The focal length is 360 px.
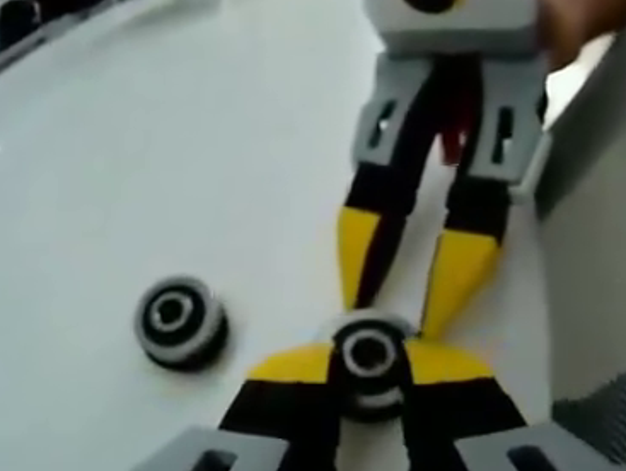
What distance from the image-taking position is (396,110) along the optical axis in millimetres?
157

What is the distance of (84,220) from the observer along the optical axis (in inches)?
8.86

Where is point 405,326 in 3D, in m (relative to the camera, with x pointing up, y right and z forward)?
(-0.037, 0.035, 0.137)

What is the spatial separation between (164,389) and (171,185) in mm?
144

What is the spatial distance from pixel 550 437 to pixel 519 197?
3.78 inches

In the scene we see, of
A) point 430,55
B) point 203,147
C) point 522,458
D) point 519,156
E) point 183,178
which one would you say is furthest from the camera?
point 203,147

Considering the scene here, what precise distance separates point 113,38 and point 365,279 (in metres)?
0.747

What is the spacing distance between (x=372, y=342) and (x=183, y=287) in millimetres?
87

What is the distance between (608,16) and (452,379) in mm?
245

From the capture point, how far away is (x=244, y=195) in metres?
0.224

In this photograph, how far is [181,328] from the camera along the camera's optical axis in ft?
0.469

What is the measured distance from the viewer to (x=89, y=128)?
1.048ft

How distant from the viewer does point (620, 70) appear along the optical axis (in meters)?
0.144

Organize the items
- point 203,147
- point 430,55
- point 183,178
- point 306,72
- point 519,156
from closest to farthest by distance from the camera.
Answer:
point 519,156, point 430,55, point 183,178, point 203,147, point 306,72

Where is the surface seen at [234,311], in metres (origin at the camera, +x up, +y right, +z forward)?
(-0.037, -0.038, 0.170)

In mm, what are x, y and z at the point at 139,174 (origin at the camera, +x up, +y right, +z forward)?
(41, -134, 252)

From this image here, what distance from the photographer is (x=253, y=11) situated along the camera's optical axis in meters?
0.550

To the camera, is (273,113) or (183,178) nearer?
(183,178)

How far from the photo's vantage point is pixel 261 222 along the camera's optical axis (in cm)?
20.7

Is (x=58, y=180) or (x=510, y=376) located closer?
(x=510, y=376)

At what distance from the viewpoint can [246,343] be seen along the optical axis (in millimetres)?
159

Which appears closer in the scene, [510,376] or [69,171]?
[510,376]

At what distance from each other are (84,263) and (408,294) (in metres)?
0.193
